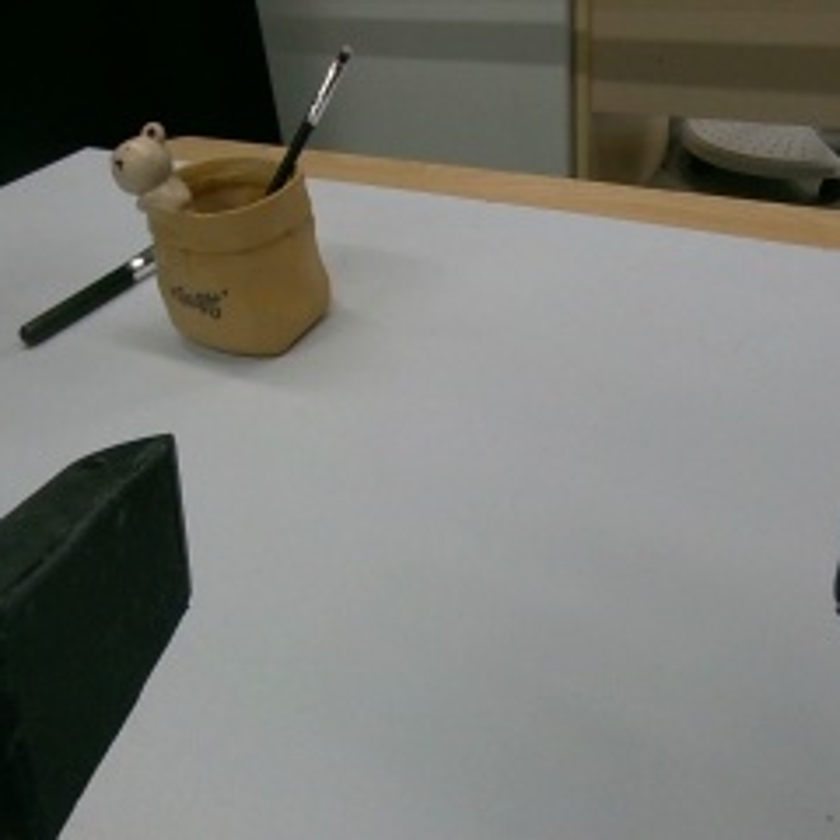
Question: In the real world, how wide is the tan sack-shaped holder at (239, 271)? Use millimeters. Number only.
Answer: 78

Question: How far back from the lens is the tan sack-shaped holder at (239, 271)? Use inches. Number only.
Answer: 13.6

